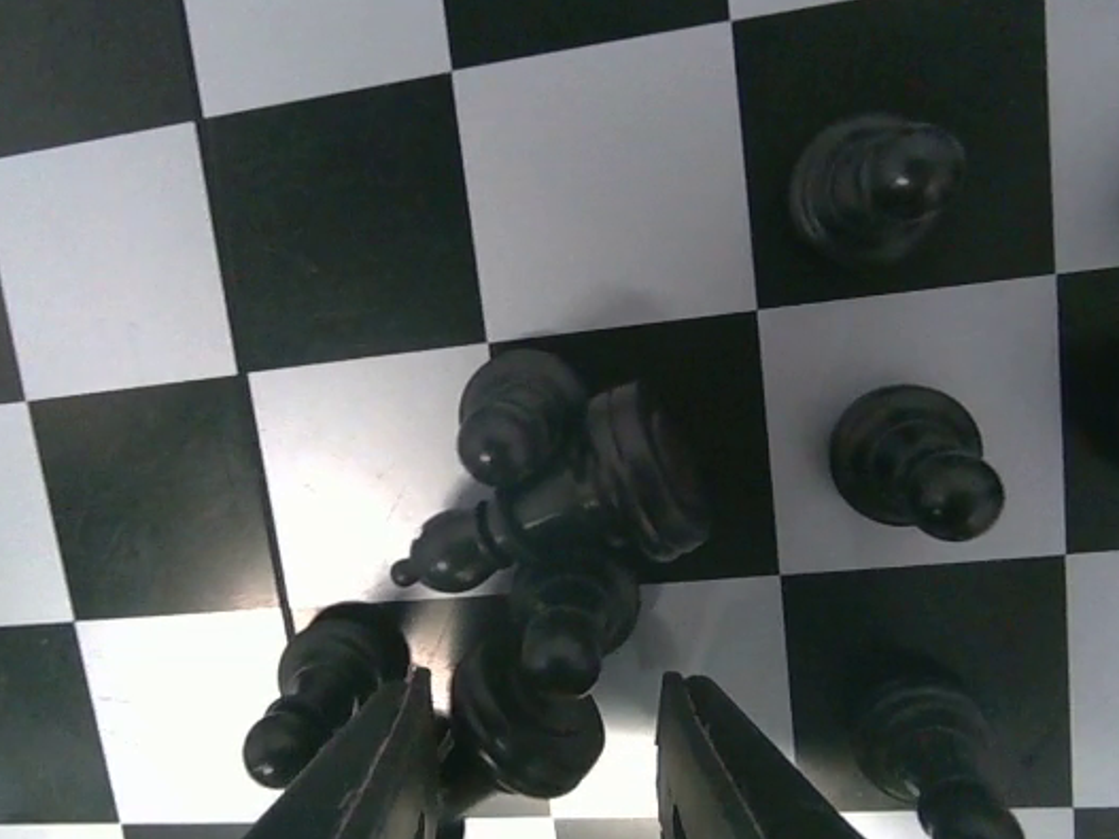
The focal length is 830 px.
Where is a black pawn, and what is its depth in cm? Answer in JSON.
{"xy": [905, 451], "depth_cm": 8.3}
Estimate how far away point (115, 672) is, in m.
0.117
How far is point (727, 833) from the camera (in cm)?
6.4
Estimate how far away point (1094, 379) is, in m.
0.090
